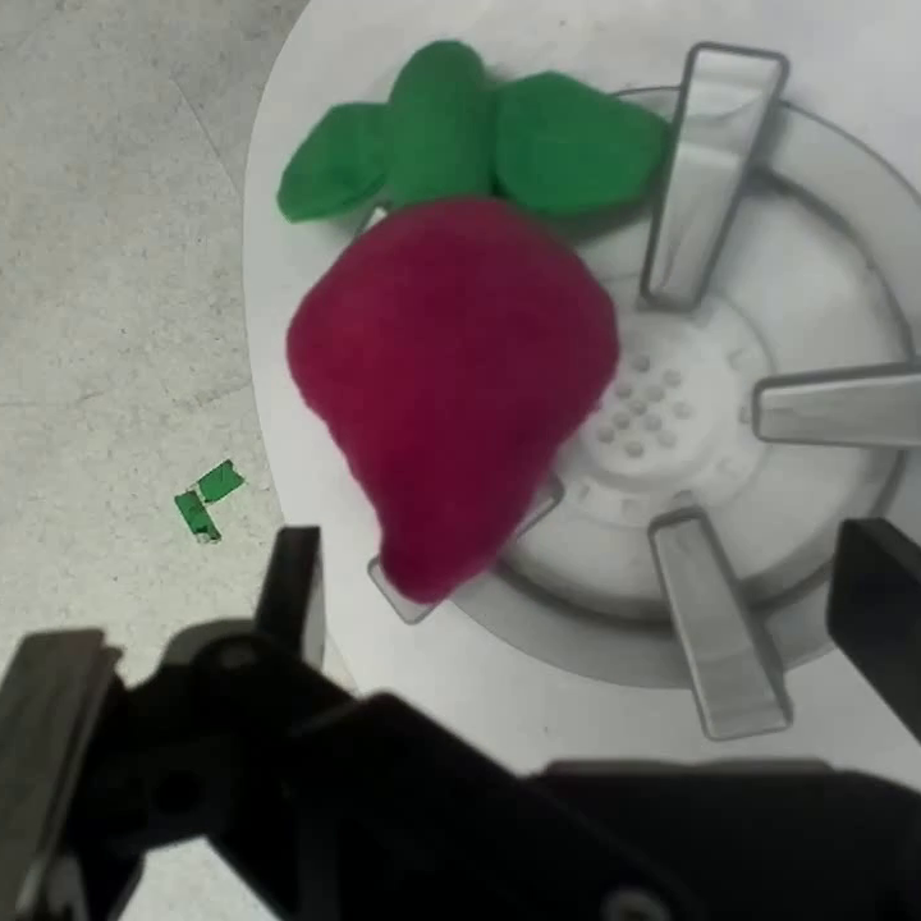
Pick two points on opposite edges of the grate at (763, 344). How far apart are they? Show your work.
Real size ≈ 12.6 cm
Opposite edges: (498, 635), (910, 184)
Size in the image = √((910 − 498)² + (635 − 184)²) = 611 px
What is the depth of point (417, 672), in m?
0.237
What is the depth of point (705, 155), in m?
0.183
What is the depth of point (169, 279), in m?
0.755
